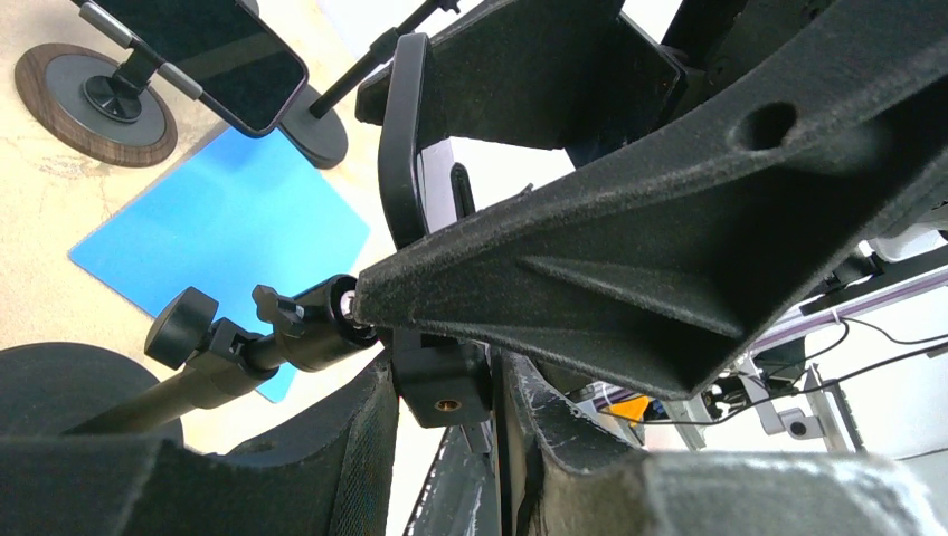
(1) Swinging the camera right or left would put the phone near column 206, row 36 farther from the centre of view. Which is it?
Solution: right
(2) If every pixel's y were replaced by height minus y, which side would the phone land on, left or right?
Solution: left
